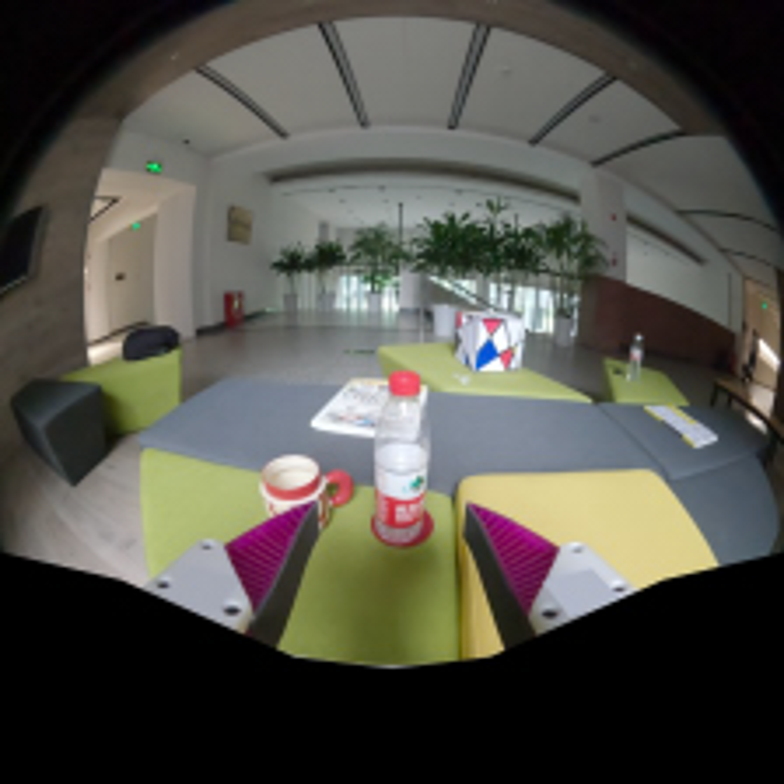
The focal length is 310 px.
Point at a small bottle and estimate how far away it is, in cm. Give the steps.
Pixel: (400, 519)
Opposite edges: (376, 458), (428, 458)
Size in the image = 428 - 376 = 52 px
Actual size: about 5.8 cm
Distance = focal length * actual size / size in the image = 310 * 5.8 / 52 = 34.6 cm
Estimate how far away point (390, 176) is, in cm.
485.1
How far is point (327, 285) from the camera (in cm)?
619.8
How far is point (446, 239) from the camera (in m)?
3.42
